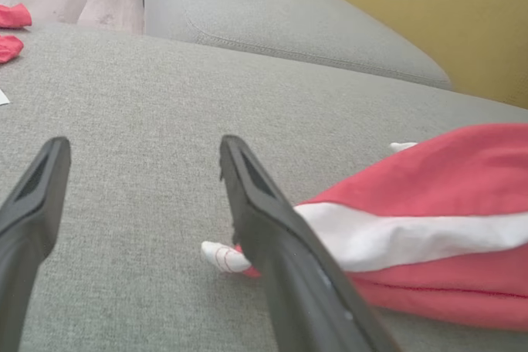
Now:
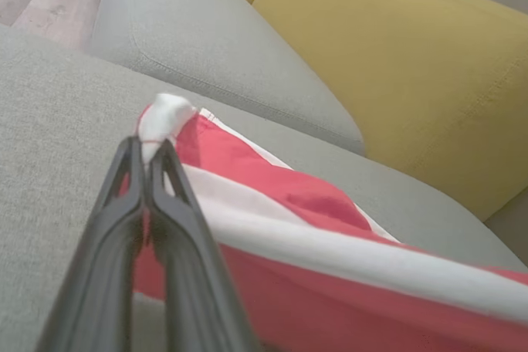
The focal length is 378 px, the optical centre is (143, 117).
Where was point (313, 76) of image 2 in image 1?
[380, 26]
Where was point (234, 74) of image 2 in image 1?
[298, 35]
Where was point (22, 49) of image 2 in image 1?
[99, 37]
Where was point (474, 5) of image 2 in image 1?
out of view
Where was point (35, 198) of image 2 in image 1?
[150, 147]
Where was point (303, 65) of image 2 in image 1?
[367, 17]
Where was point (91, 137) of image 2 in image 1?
[183, 95]
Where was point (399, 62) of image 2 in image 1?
out of view
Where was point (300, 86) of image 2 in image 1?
[369, 35]
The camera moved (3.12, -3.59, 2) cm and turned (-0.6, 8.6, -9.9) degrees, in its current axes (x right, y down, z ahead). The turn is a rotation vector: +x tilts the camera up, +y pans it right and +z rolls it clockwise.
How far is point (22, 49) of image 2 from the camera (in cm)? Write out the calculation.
In image 1: (99, 37)
Lens distortion: small
Corrected for the turn = (99, 37) rotated by (0.6, -8.6, 9.9) degrees = (56, 19)
Disparity in x = 56 - 22 = 34 px
Pixels from centre = 56 - 143 = -87 px
Depth = (focal length · move right - pixels from centre · move ahead) / disparity = (378 · 3.12 - (-87) · 2) / 34 = (1179.36 - (-174)) / 34 = 1353.36 / 34 = 39.8 cm
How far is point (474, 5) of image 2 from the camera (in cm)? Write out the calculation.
In image 1: out of view, so can't triangulate
Estimated depth ≈ 74.5 cm
